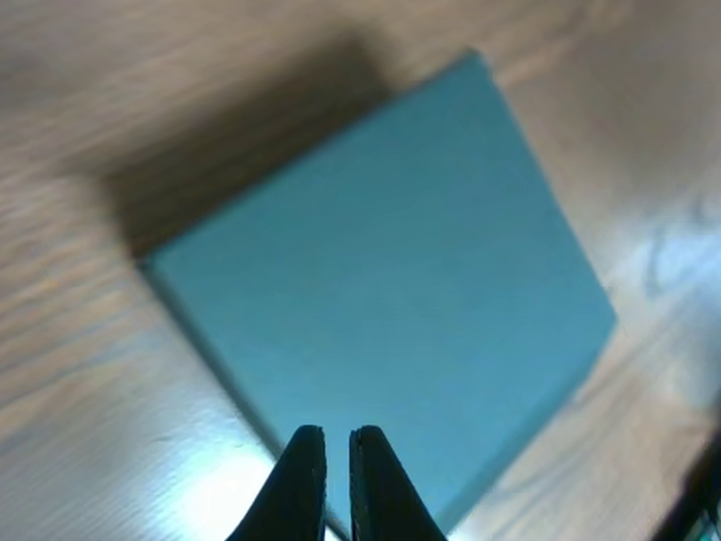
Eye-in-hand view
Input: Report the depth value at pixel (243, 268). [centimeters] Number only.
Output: 21.7
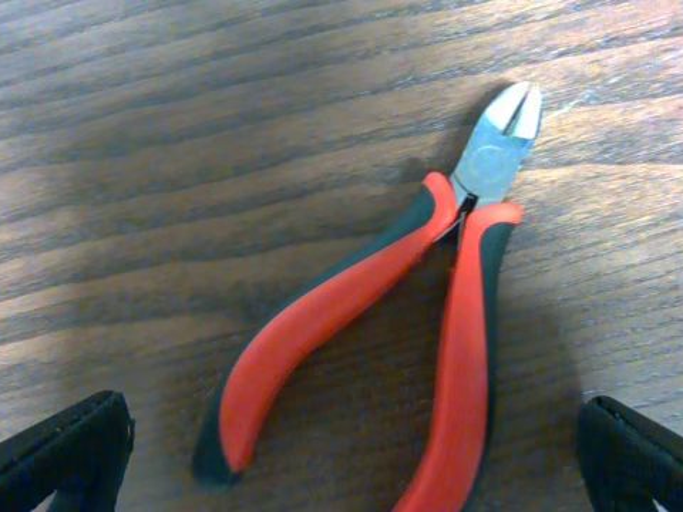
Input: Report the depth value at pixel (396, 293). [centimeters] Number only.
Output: 10.7
